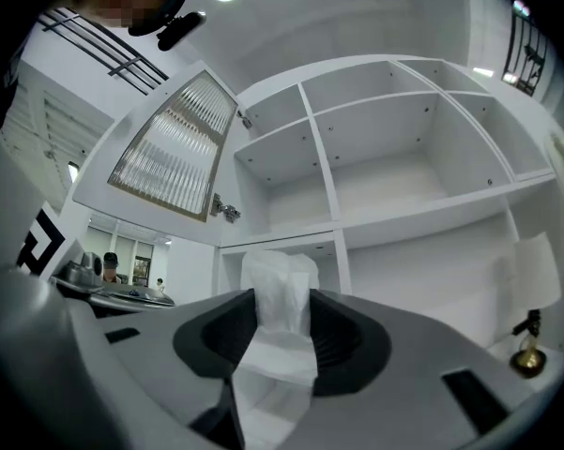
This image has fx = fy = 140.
Question: the camera and the point at (184, 277) less than 50 cm apart?
[a] No [b] Yes
Answer: a

Question: What depth would a depth sensor at the camera report for the point at (177, 263)?
[a] 95.5 cm [b] 206.6 cm
Answer: a

Question: When you look at this picture and think about how far things are from the camera, which would you say is nearer, the point at (192, 190) or the point at (345, 183)?
[a] the point at (345, 183) [b] the point at (192, 190)
Answer: b

Question: Checking: how far is the point at (226, 97) from my camera right now?
[a] 64.2 cm [b] 44.2 cm
Answer: b

Question: depth check: the point at (281, 174) beyond the point at (293, 249)?
[a] Yes [b] No
Answer: a

Question: Please determine how far apart the point at (293, 249) and the point at (345, 183) are.
[a] 5.1 cm [b] 35.9 cm [c] 18.8 cm [d] 9.8 cm
Answer: b

Question: From the point at (184, 277), how far is the point at (177, 263)?
[a] 17.2 cm [b] 10.2 cm
Answer: a

